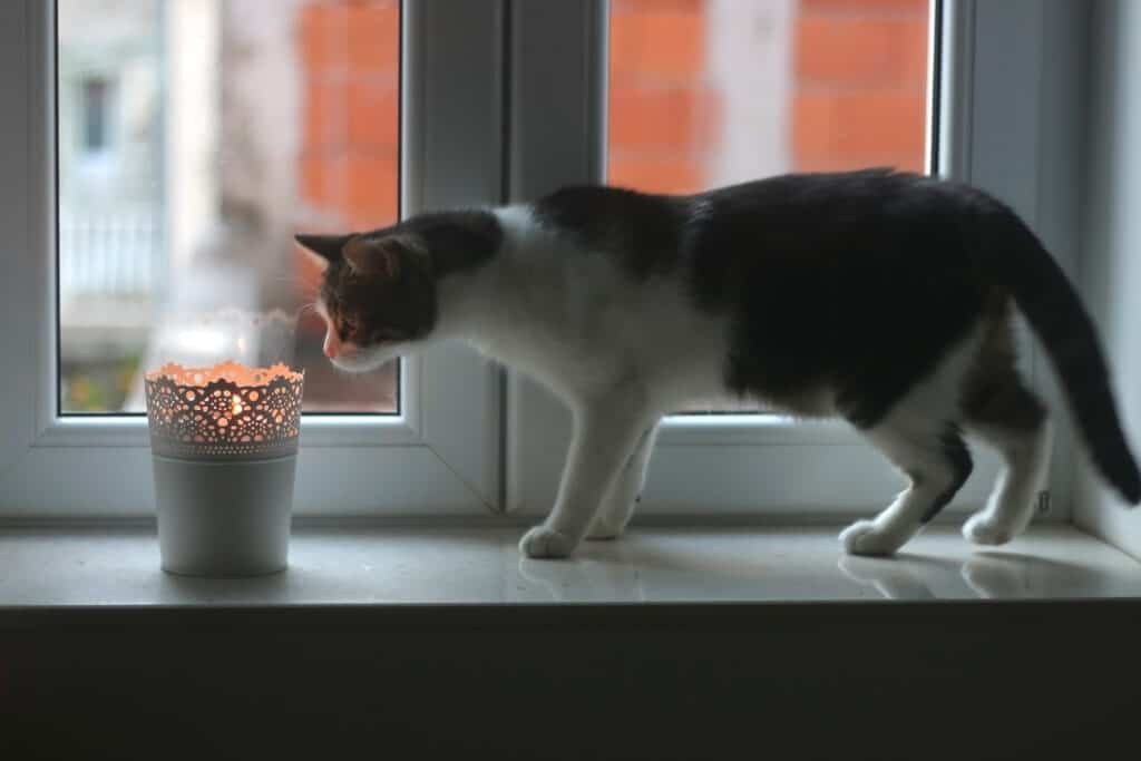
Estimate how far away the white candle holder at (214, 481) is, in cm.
239.9
